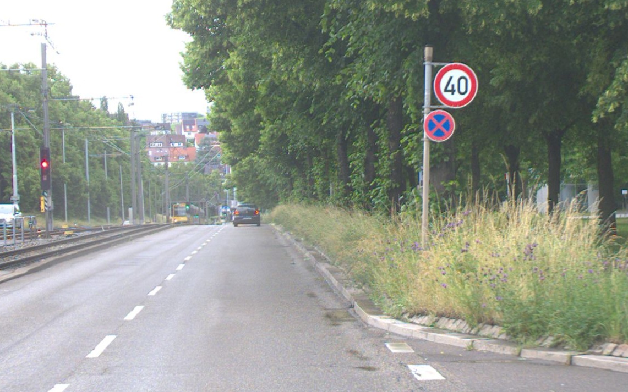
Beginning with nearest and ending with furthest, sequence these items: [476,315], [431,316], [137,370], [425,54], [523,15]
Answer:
[137,370]
[476,315]
[431,316]
[523,15]
[425,54]

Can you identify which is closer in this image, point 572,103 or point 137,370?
point 137,370

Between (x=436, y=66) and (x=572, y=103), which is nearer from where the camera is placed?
(x=436, y=66)

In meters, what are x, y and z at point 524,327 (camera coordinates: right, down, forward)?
(2.18, 1.36, 19.62)

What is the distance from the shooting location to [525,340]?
1943 cm

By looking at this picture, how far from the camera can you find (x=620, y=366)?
685 inches

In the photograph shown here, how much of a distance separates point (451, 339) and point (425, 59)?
9936 millimetres

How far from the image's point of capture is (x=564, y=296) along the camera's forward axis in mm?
18810

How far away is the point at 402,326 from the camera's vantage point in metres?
22.6

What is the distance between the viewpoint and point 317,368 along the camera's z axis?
1811cm

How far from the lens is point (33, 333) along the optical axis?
22.1m

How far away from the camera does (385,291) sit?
2785 centimetres

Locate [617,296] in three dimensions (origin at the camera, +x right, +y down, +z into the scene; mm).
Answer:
(2944, 971, 18382)

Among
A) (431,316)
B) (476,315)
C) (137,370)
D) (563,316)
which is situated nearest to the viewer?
(137,370)

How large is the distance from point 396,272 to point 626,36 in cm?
887

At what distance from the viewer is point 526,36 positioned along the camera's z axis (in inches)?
1335

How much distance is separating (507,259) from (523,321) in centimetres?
241

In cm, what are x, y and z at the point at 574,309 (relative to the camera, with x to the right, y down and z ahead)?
(256, 111, 1859)

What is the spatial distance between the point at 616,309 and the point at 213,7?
22.4 metres

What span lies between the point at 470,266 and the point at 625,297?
3.59 metres

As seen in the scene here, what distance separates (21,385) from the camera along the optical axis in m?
16.1

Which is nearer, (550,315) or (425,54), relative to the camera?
(550,315)

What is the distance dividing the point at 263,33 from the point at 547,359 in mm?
24802
